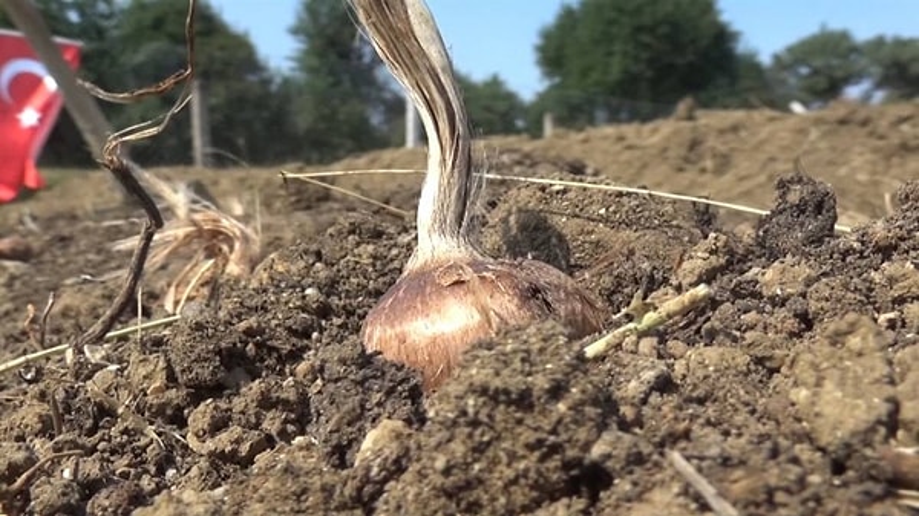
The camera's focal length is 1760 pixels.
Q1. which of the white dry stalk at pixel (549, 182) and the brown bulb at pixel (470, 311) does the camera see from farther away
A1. white dry stalk

